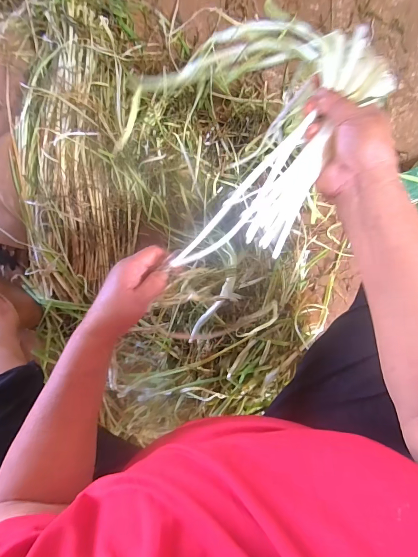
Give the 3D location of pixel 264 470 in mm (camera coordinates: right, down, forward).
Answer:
(41, 141, 238)

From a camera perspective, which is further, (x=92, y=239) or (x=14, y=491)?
(x=92, y=239)

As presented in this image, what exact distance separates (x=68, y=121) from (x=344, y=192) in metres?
0.64

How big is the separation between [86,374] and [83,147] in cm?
53.9

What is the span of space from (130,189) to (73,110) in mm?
195

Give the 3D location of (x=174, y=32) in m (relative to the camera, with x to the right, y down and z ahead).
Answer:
(-0.081, -0.576, 0.757)

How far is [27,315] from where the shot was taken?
800 millimetres

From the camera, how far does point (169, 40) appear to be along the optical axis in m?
0.76

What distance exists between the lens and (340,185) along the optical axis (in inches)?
11.05

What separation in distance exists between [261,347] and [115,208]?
450 millimetres

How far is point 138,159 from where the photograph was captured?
28.41 inches

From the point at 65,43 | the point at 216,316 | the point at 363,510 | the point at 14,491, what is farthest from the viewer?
the point at 65,43

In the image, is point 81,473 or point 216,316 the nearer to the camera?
point 81,473

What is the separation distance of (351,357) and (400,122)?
2.084 ft

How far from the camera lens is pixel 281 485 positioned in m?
0.22

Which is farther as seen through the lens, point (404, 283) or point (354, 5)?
point (354, 5)

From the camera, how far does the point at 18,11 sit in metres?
0.79

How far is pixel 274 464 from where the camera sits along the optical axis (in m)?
0.24

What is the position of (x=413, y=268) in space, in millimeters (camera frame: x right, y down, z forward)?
(165, -8, 261)

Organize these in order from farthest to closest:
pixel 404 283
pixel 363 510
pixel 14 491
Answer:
pixel 14 491
pixel 404 283
pixel 363 510

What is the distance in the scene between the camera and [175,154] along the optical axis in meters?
0.72

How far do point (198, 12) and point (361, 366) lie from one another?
2.781ft

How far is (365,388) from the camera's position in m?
0.33
